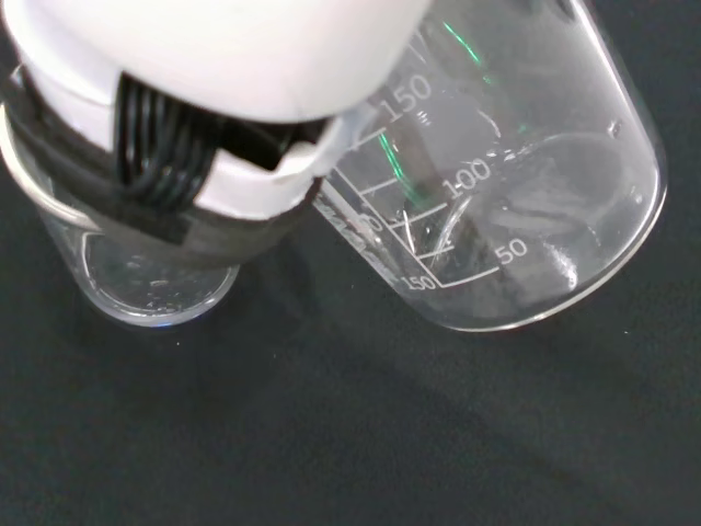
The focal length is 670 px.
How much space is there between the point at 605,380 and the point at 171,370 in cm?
18.2

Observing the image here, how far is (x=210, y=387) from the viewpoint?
0.259 meters

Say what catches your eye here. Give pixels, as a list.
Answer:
- marked glass wall (515, 197)

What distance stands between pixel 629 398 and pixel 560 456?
4.3 cm

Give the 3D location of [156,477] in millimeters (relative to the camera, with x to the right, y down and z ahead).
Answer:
(-71, 77, 244)

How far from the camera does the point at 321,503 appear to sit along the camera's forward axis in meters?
0.252

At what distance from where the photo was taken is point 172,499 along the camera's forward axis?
243mm

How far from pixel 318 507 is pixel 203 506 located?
0.042 metres

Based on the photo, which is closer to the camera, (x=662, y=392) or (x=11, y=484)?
(x=11, y=484)

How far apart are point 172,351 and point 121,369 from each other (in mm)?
20

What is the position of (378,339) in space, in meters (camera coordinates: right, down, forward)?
(0.010, 0.031, 0.279)

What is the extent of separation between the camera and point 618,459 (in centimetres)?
28.0

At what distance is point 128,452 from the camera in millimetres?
246

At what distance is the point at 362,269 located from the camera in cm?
29.0

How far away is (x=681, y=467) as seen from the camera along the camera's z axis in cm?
28.4

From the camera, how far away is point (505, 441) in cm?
27.4
